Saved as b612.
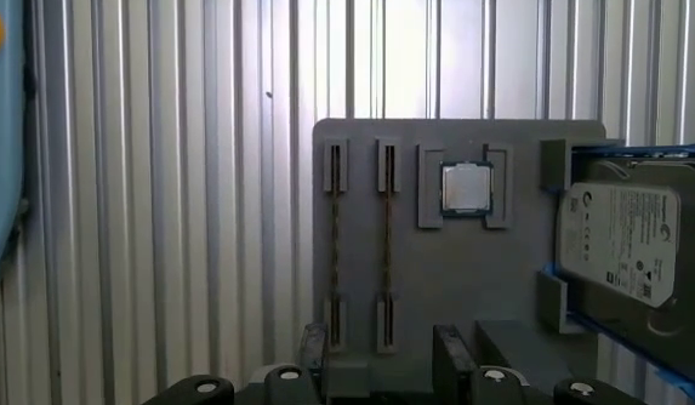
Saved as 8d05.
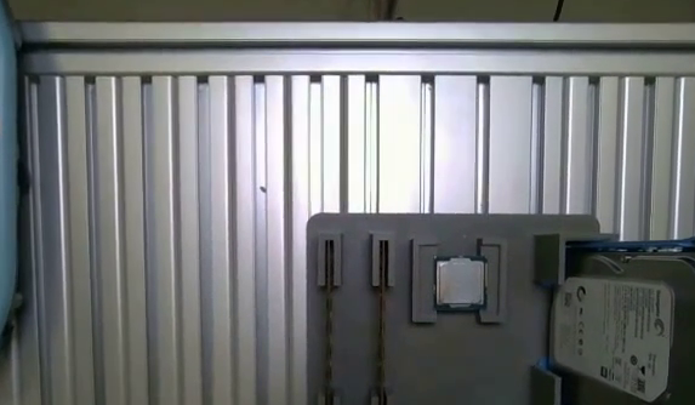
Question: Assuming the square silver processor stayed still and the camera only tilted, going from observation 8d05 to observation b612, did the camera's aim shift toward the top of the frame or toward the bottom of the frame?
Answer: Toward the bottom of the frame

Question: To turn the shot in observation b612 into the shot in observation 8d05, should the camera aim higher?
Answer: Yes

